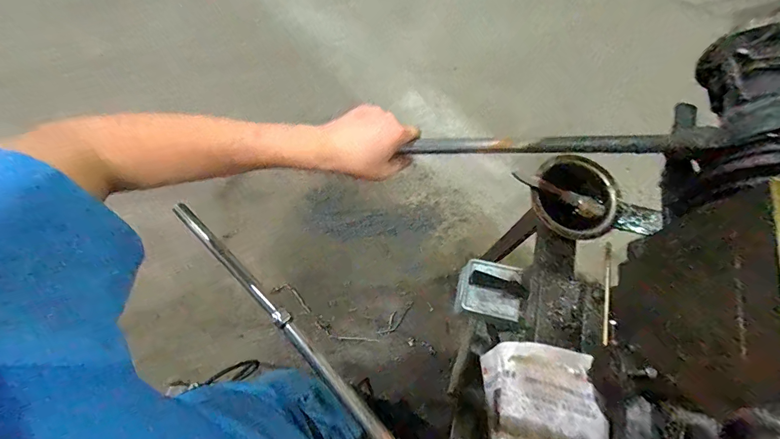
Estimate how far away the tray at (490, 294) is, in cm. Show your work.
Edges: (457, 283), (525, 298)
Physical size across the view ≈ 11.5 cm
Size in pixels = sqrt((525 - 457)^2 + (298 - 283)^2) = 70 px
Focal length ≈ 370 px
Depth = focal length * physical size / size in pixels = 370 * 11.5 / 70 = 60.8 cm
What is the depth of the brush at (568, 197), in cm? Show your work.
Edges: (513, 171), (603, 216)
Physical size across the view ≈ 15.3 cm
Size in pixels = sqrt((603 - 513)^2 + (216 - 171)^2) = 101 px
Depth = focal length * physical size / size in pixels = 370 * 15.3 / 101 = 56.0 cm
